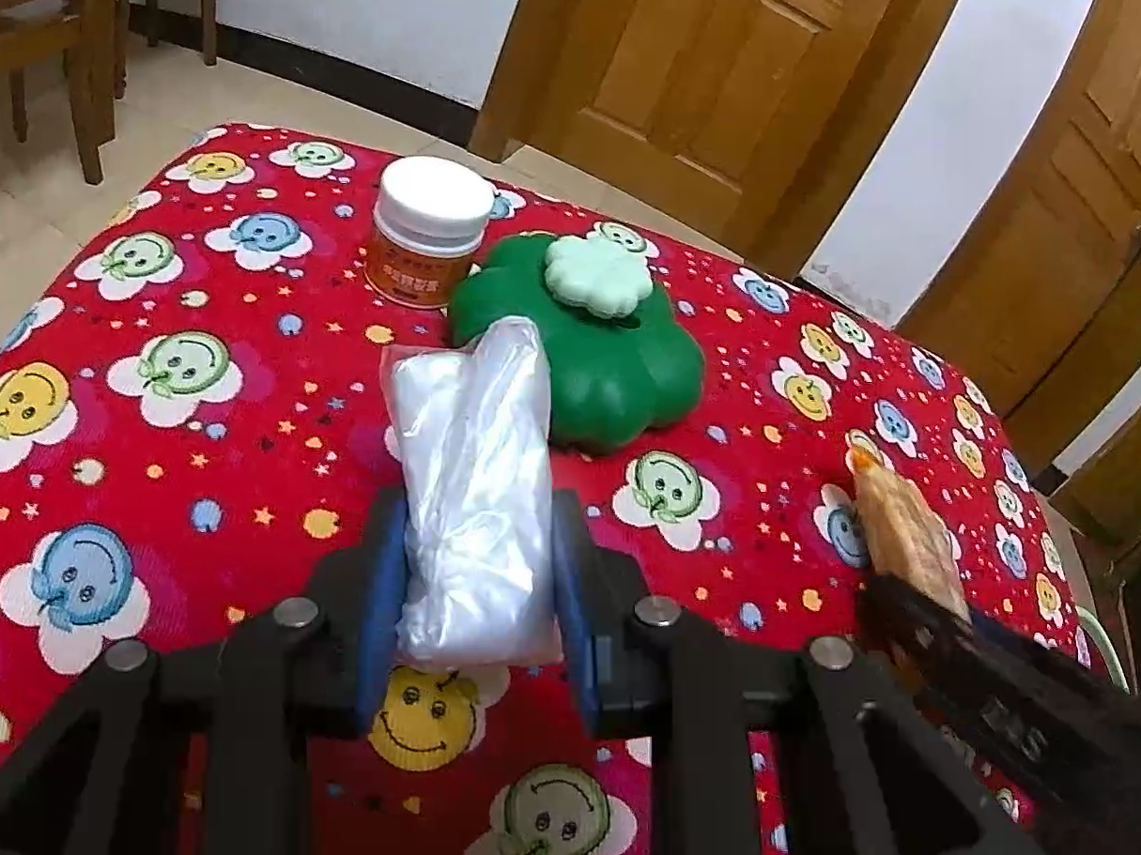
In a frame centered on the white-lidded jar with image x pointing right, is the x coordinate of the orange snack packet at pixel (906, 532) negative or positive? positive
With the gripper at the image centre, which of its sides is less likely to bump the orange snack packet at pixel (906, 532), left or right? left
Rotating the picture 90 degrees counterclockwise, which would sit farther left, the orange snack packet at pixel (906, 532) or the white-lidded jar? the white-lidded jar
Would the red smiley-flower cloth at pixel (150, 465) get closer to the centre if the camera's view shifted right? no
